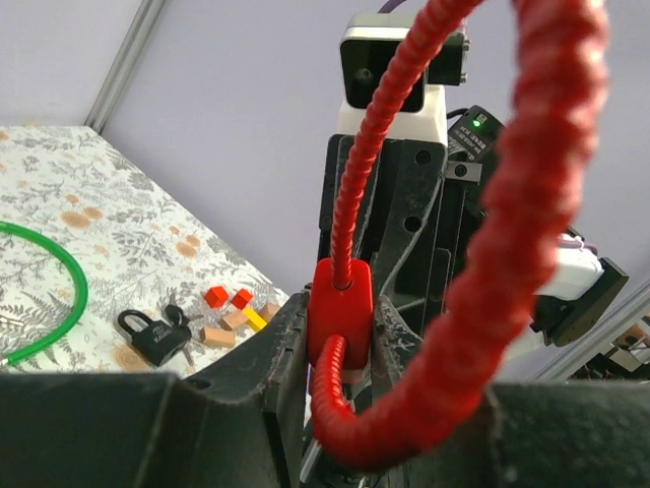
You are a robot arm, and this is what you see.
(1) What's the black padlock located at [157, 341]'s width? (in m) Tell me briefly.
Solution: 0.05 m
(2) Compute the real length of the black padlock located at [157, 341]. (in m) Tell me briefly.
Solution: It measures roughly 0.09 m.
